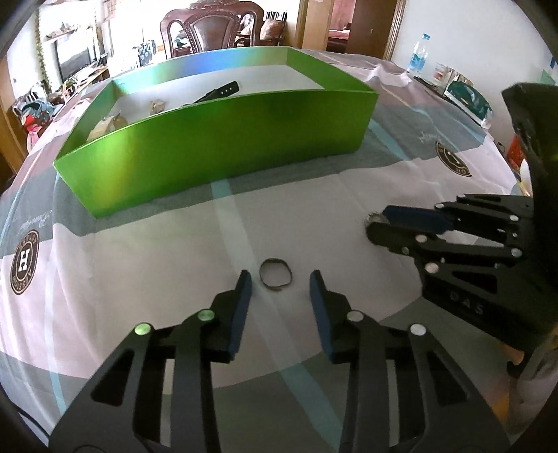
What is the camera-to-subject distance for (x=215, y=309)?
0.085 m

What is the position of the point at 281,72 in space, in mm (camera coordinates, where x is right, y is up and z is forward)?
(3, 233, 278)

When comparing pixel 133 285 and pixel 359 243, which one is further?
pixel 359 243

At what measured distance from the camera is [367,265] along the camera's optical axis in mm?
141

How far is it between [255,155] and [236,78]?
188 millimetres

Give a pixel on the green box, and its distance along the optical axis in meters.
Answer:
[216,146], 0.146 meters

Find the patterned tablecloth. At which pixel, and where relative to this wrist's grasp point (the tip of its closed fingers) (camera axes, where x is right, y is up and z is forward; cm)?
[105, 279], offset (-12.8, -0.8, -1.6)

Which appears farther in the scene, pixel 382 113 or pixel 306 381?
pixel 382 113

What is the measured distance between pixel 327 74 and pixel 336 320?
25.6 centimetres

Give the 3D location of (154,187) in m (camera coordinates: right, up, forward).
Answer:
(-0.100, 0.027, 0.149)

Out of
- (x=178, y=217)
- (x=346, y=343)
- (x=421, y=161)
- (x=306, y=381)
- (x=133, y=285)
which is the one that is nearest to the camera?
(x=346, y=343)

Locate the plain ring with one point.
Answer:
(276, 279)

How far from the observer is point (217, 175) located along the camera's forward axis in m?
0.171

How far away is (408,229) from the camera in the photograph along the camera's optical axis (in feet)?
0.391

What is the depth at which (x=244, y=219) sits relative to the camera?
156mm

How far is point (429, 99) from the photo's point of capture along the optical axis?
409 mm

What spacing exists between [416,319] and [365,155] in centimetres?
17.1

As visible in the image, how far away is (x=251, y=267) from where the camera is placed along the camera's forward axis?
135mm

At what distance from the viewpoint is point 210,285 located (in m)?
0.125

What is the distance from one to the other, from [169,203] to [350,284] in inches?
5.88
